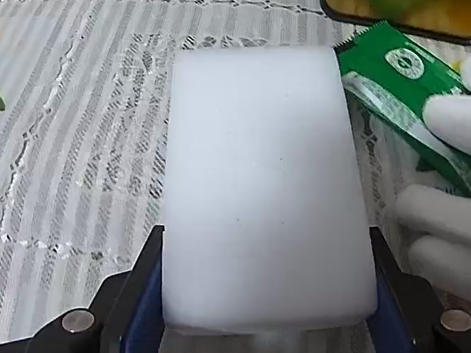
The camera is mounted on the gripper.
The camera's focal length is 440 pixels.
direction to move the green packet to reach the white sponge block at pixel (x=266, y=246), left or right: left
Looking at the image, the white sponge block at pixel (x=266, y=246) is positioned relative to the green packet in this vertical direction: down.
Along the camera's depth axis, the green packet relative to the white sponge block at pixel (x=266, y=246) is farther.
